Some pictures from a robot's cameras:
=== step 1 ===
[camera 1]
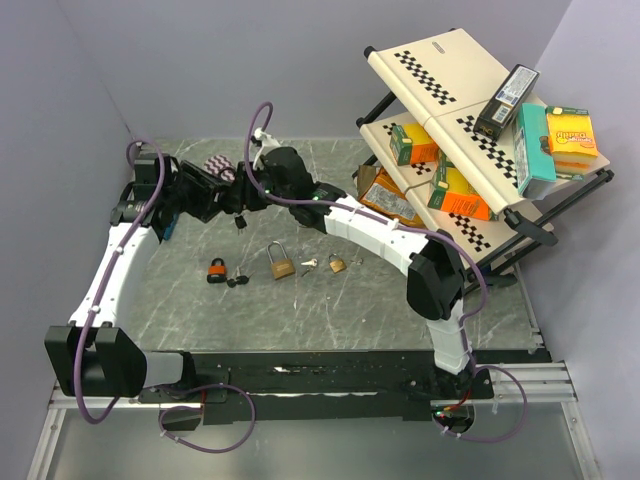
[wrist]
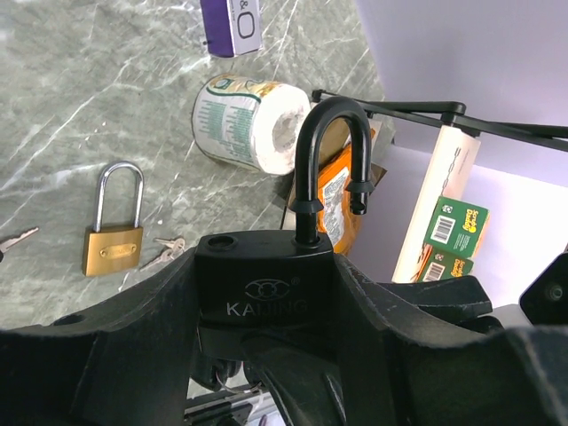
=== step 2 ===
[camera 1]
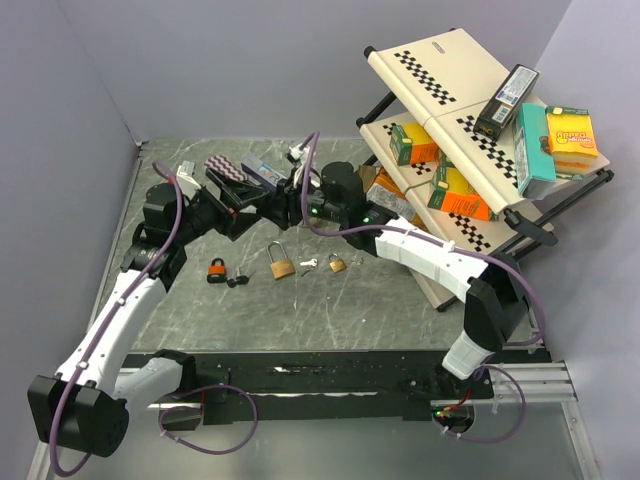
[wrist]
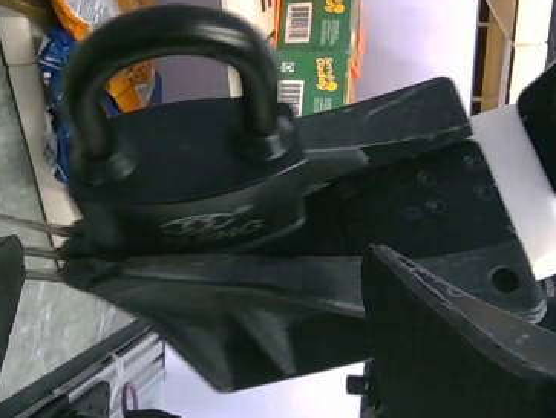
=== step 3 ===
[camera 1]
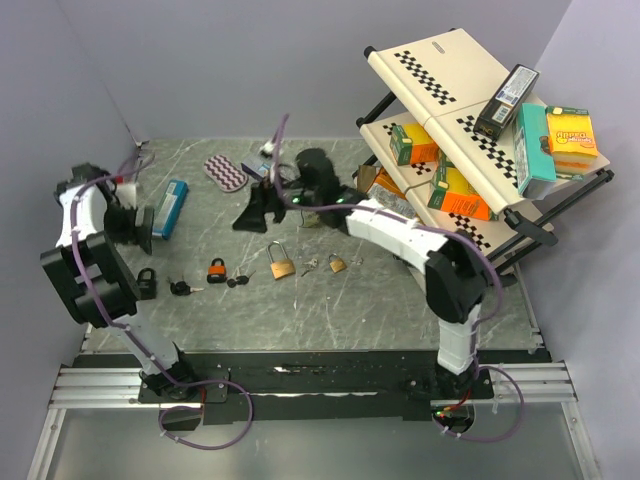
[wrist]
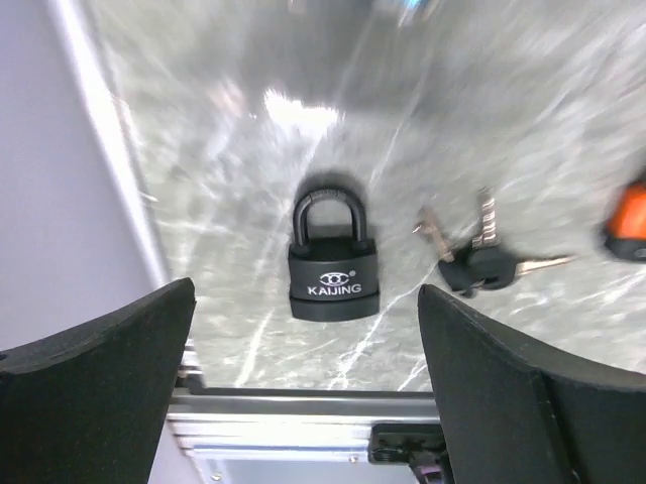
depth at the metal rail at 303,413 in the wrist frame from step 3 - 37.9 centimeters
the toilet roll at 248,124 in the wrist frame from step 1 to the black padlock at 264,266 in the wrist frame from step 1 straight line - 24.4 centimeters
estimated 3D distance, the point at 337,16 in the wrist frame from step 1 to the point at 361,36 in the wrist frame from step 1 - 10.0 centimeters
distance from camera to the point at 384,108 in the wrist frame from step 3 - 19.7 centimeters
